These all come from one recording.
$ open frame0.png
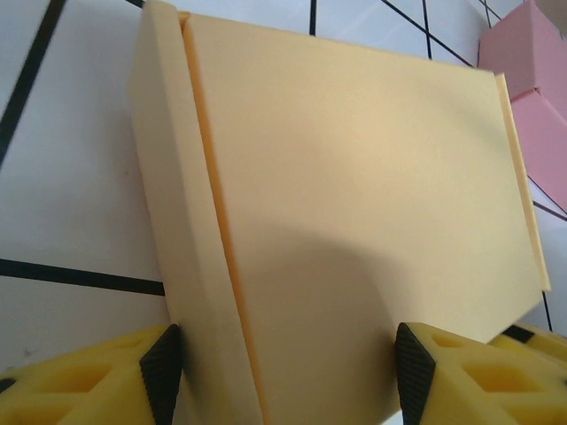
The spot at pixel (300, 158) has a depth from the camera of 8.9 cm.
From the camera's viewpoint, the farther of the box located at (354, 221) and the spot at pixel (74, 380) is the box located at (354, 221).
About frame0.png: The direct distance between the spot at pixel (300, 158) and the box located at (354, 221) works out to 2.2 cm.
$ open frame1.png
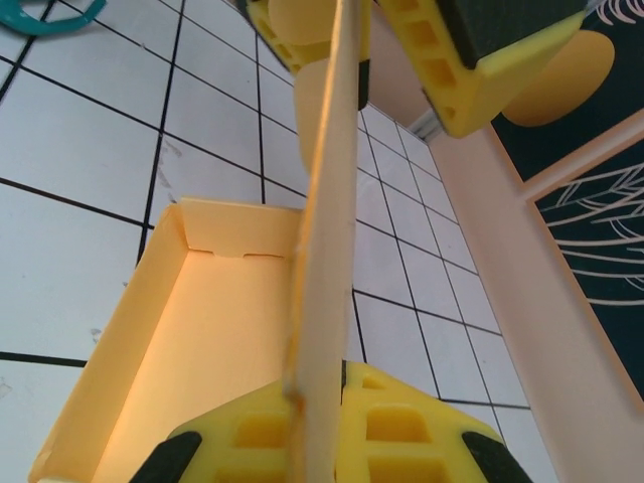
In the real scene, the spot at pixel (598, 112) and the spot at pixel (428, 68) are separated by 64.5 cm, point to point.
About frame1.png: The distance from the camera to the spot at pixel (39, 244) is 22.2 cm.
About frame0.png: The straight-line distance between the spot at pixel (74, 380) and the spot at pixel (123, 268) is 3.5 cm.
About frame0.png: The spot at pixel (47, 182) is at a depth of 9.6 cm.
